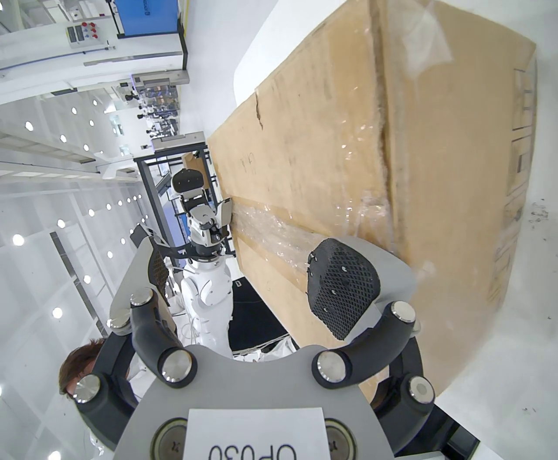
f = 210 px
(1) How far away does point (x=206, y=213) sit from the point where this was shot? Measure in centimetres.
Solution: Around 37 centimeters.
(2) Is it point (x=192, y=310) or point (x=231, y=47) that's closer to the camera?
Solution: Point (x=192, y=310).
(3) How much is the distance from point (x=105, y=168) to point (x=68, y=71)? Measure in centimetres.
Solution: Around 249 centimeters.
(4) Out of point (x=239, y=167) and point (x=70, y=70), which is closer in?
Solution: Point (x=239, y=167).
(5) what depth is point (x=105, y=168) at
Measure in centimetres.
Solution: Around 510 centimeters.
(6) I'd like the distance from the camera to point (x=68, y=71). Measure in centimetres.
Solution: Around 302 centimeters.
